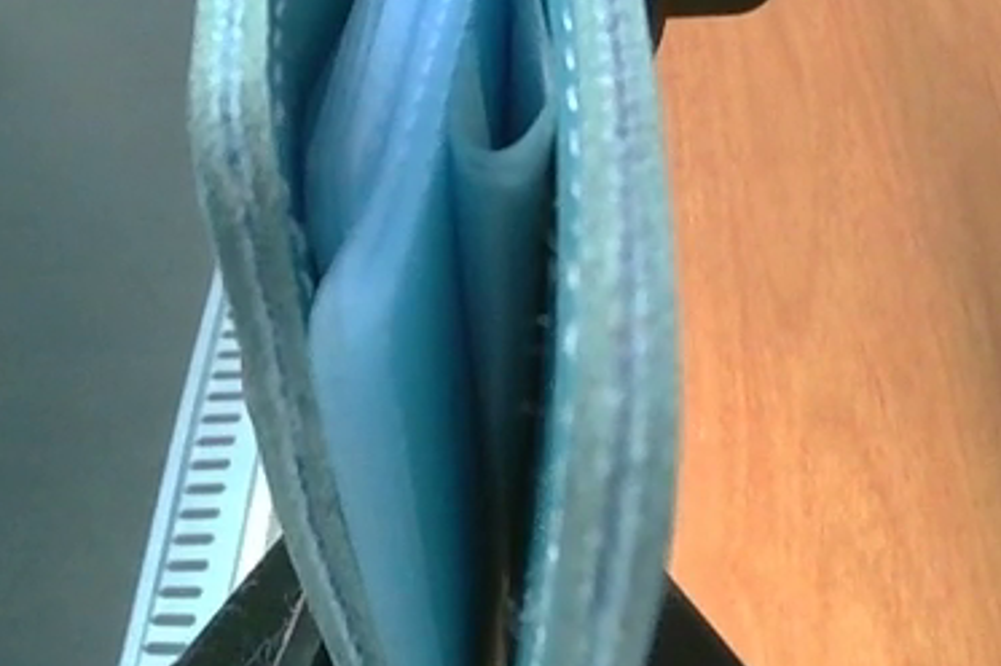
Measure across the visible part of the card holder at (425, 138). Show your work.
Real size ≈ 2.3 cm
Opposite edges: (226, 284), (665, 231)
Apparent size = √((665 - 226)² + (284 - 231)²) = 442 px
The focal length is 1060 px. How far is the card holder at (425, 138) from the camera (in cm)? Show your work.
Distance from the camera = focal length · real size / apparent size = 1060 · 2.3 / 442 = 5.5 cm
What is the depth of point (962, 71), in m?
0.513
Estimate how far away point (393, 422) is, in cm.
5.5
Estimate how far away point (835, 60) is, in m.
0.534
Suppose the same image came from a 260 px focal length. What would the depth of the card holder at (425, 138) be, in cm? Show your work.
Distance from the camera = focal length · real size / apparent size = 260 · 2.3 / 442 = 1.4 cm
